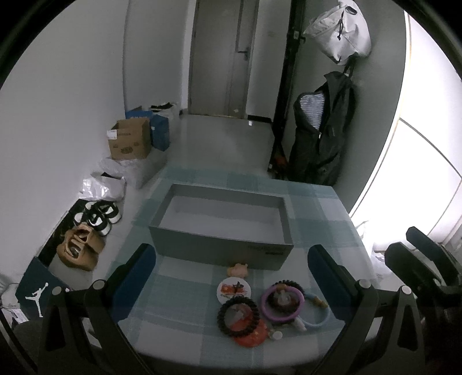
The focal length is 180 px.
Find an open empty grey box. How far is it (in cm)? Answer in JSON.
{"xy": [222, 228], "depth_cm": 28.9}
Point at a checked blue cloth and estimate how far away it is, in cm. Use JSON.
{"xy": [318, 219], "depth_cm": 32.6}
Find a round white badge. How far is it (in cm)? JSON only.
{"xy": [234, 289], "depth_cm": 19.8}
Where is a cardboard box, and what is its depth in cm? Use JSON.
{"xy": [130, 141], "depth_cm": 93.5}
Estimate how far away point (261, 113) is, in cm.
229.3
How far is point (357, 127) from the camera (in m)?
0.45
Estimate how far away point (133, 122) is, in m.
0.96
